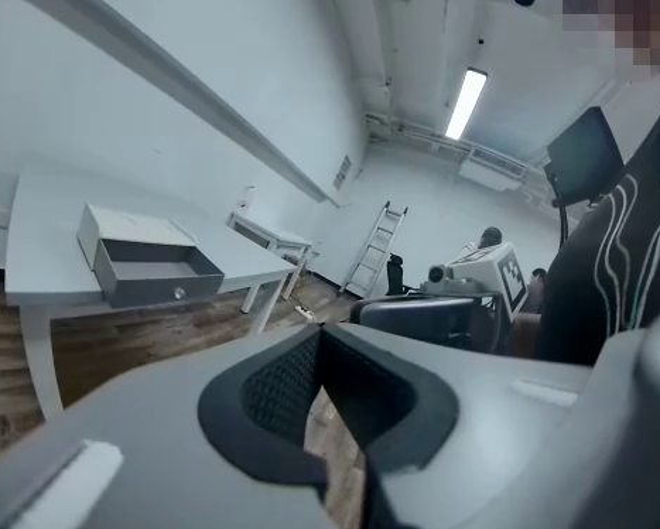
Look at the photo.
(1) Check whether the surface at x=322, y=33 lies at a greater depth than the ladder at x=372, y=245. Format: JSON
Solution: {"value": false}
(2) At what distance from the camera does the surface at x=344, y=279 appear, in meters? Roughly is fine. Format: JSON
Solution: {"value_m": 3.98}
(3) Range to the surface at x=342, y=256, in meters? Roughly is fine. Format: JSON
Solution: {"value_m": 4.00}
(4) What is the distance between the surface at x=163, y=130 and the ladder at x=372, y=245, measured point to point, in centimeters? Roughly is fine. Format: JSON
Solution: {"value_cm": 345}
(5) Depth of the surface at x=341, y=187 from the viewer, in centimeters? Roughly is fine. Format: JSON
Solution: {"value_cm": 357}
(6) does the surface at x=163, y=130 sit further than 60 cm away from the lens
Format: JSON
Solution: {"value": true}
